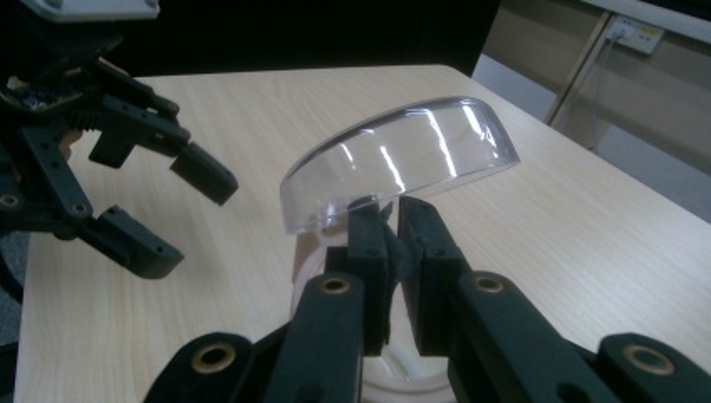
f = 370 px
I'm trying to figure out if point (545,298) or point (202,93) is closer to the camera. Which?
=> Point (545,298).
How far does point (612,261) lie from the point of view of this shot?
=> 328 millimeters.
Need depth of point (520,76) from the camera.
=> 1797 millimeters.
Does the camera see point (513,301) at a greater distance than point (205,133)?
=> No.
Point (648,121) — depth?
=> 1435 millimeters.
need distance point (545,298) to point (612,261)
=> 101 millimeters.
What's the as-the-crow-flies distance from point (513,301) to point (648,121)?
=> 1811 millimeters.
